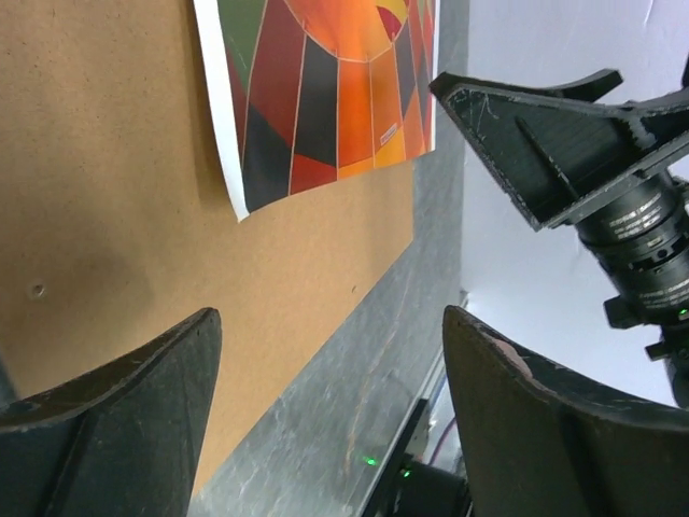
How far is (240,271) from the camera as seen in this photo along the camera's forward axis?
198 millimetres

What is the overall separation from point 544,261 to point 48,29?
0.599 metres

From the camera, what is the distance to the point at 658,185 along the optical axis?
25.4 centimetres

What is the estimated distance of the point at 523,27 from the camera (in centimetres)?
49.5

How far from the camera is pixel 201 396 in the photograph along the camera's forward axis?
0.125 m

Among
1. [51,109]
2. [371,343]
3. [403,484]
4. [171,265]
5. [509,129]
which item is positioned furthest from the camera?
[403,484]

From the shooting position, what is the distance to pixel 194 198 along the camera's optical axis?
6.60 inches

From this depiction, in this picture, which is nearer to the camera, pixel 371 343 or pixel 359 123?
pixel 359 123

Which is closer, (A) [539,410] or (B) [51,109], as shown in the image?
(A) [539,410]

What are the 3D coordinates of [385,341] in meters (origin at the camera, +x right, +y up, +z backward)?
(0.035, -0.070, -0.393)

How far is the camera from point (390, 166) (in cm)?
33.2

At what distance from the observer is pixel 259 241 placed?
0.207 meters

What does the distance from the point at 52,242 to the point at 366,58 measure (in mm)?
209

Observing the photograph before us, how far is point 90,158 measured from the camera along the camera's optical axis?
5.09 inches

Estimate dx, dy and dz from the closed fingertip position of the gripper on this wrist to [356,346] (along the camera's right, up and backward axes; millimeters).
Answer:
(14, -44, -186)

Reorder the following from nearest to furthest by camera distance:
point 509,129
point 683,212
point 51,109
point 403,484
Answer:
point 51,109
point 509,129
point 683,212
point 403,484

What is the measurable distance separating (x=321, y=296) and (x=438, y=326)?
319 millimetres

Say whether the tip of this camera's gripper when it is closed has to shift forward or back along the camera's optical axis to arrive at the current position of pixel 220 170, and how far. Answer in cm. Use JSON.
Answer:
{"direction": "forward", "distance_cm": 2.8}

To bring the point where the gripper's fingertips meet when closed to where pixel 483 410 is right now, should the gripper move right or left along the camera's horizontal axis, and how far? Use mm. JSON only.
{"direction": "right", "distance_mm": 37}

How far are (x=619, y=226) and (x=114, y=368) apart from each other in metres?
0.268

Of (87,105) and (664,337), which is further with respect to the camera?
(664,337)

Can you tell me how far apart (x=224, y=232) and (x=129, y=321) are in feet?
0.170

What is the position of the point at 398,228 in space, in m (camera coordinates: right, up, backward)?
(0.042, 0.023, -0.365)

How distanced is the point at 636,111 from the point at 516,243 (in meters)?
0.414

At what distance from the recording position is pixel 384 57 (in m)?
0.295

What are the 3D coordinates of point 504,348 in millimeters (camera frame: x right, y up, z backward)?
(36, -20, -105)

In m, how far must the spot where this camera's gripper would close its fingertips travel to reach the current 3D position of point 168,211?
0.066
